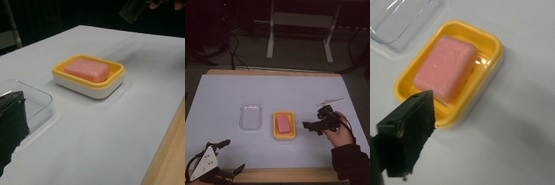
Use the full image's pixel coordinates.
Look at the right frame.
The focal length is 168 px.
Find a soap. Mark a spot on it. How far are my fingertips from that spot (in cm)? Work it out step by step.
Where the fingertips would meet: at (497, 102), depth ≈ 11.2 cm
Soap: at (446, 69), depth ≈ 19.4 cm
Forward = object depth − fingertip depth = 19.4 − 11.2 = 8.2 cm
Right of the fingertips ≈ -5.3 cm
Down from the fingertips ≈ -3.3 cm
Total distance = √(forward² + right² + down²) = √(8.2² + (-5.3)² + (-3.3)²) = 10.3 cm
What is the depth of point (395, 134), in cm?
6.3
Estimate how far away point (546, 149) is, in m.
0.19
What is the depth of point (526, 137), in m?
0.20
